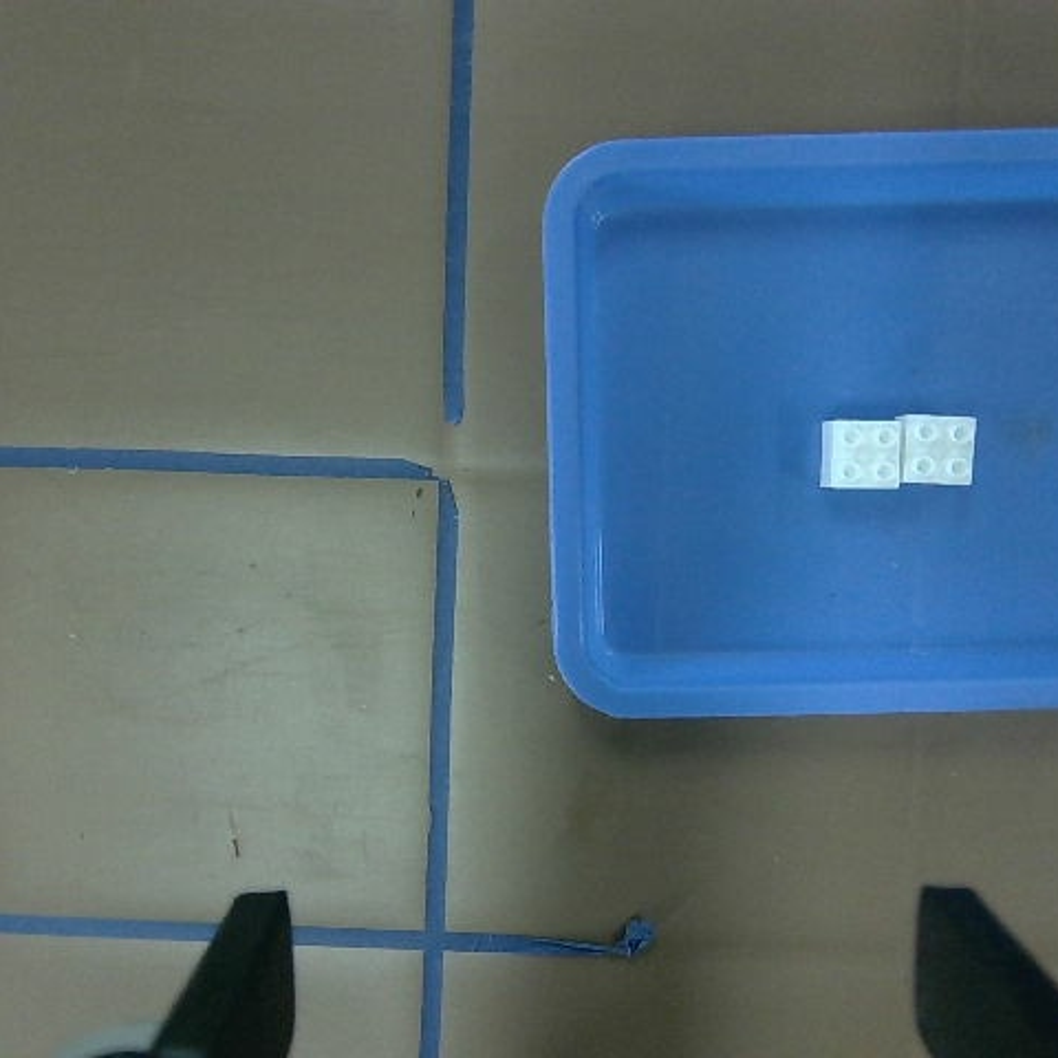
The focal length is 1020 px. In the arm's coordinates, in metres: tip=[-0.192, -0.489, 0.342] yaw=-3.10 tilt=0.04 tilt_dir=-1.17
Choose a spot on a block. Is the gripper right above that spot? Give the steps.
Block: at (860, 446)
Going straight down, the gripper lands at: (568, 611)
Offset right in the image ≈ 0.138 m
Offset up in the image ≈ 0.075 m
Image right, in the arm's axes = (cos(yaw), sin(yaw)) = (cos(-3.10), sin(-3.10)) = (-0.999, -0.042)
Image up, in the arm's axes = (-sin(yaw), cos(yaw)) = (0.042, -0.999)
Move = offset right × image right + offset up × image up = 0.138 × (-0.999, -0.042) + 0.075 × (0.042, -0.999) = (-0.135, -0.081) m
New position = tip + move = (-0.192, -0.489) + (-0.135, -0.081) = (-0.327, -0.570) m
Distance to move = √((-0.135)² + (-0.081)²) = 0.157 m
Lined up (within 0.02 m)? 0.157 ≥ 0.02, so no
